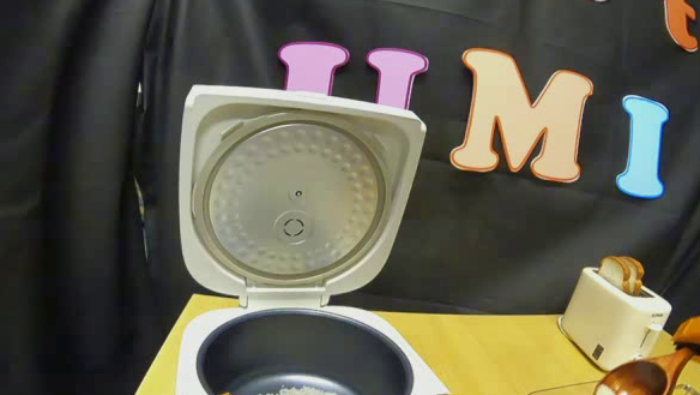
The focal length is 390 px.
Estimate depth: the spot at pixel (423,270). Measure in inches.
The depth is 32.2 in.
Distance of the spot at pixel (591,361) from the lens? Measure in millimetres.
Roughly 563 mm from the viewpoint.
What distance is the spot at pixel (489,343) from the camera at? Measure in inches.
Around 24.5 in.
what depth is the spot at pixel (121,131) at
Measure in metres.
0.630 m from the camera.
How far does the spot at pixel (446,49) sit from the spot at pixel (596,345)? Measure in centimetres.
It comes to 71.1 cm.
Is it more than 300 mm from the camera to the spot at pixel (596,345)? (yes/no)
yes
